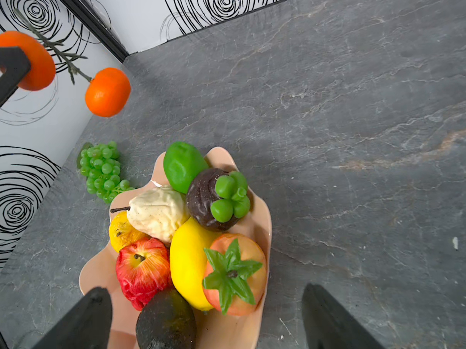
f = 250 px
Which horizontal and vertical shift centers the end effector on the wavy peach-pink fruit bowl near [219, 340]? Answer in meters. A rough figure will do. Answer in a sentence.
I'd say 0.02 m to the right and 0.16 m down.
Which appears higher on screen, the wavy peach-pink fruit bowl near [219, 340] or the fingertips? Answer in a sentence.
In the 2D image, the fingertips appear higher than the wavy peach-pink fruit bowl near [219, 340].
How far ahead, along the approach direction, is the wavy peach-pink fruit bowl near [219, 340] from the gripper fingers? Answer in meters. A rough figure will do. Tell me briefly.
Around 0.07 m forward.
